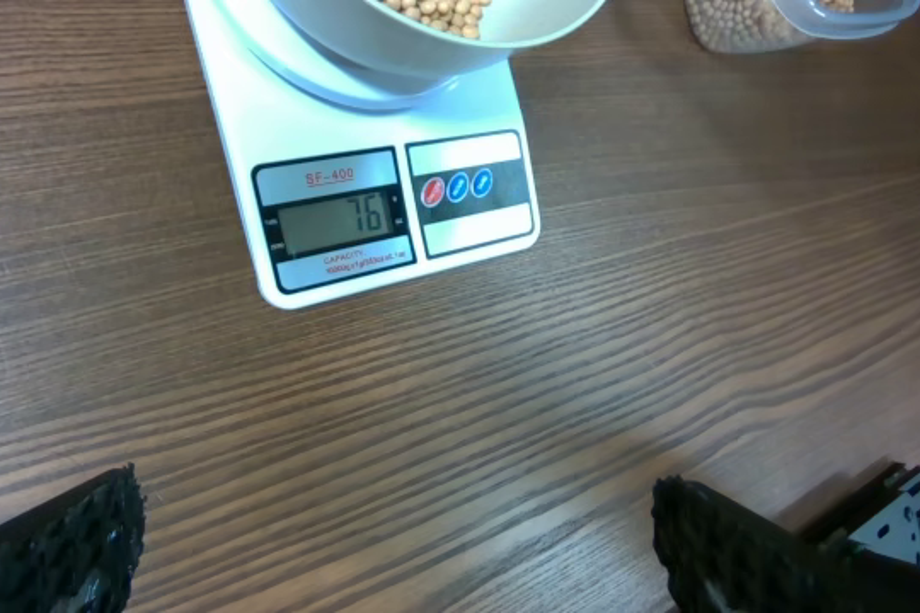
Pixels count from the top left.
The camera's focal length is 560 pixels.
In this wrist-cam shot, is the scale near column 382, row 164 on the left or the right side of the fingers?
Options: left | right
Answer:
left
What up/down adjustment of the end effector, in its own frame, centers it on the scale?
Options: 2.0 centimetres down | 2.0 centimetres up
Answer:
2.0 centimetres up
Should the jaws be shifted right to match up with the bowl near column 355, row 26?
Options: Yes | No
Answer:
No
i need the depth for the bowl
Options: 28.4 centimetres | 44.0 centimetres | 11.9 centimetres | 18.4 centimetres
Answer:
18.4 centimetres
